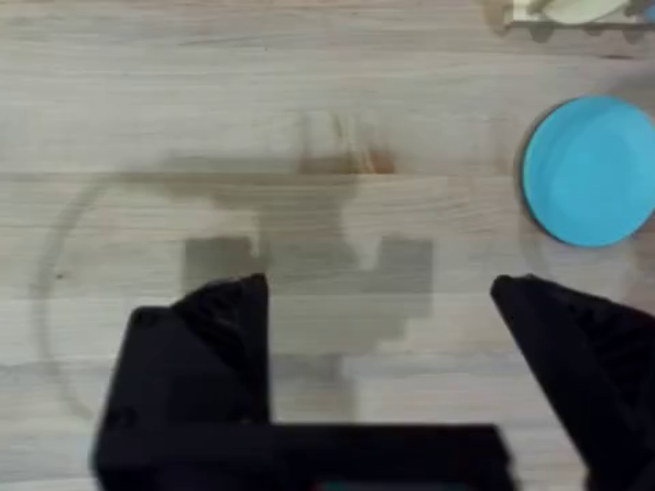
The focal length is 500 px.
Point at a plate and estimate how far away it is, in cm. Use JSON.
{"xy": [594, 172], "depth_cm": 38.6}
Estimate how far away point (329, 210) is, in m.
0.377
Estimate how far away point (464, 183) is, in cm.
38.3
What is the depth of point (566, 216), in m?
0.386
